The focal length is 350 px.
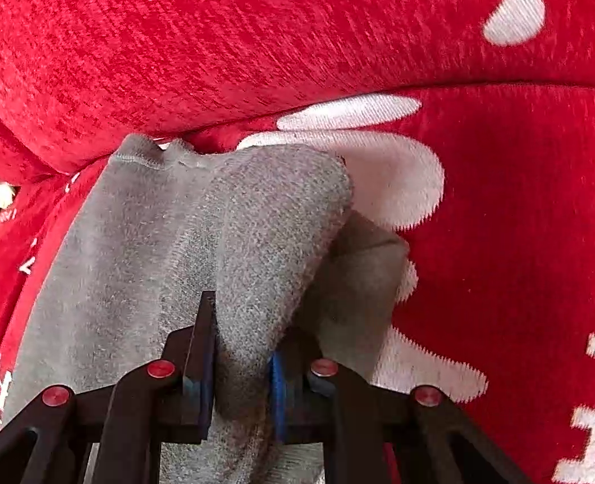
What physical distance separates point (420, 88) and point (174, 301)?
0.173 meters

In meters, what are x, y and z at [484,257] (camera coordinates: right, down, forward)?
(0.081, 0.008, 0.133)

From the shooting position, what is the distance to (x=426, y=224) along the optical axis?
0.498 feet

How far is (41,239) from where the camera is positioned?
1.343 feet

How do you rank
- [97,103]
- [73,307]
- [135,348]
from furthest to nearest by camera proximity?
[97,103], [73,307], [135,348]

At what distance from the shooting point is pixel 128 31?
147 millimetres

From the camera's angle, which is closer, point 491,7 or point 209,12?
point 491,7

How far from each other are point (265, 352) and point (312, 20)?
130 millimetres

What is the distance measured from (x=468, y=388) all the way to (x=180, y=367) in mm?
104

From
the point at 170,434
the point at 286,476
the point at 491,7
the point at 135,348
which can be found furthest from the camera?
the point at 135,348

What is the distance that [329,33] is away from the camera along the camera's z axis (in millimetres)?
132

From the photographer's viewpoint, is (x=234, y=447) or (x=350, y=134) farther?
(x=350, y=134)

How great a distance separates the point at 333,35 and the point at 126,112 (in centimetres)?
17.2

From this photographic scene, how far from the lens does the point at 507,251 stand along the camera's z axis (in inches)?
5.07

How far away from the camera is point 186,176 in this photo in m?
0.205

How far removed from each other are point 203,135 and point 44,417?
23.6 centimetres

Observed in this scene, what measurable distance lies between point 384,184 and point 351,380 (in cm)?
11.3

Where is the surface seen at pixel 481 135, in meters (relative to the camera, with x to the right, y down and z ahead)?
(0.096, -0.051, 0.153)

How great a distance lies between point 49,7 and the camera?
13.6 centimetres

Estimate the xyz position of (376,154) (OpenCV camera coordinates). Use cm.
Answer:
(4.3, -4.6, 17.7)

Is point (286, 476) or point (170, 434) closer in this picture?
point (170, 434)

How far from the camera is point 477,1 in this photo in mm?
95

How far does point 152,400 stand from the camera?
0.066m
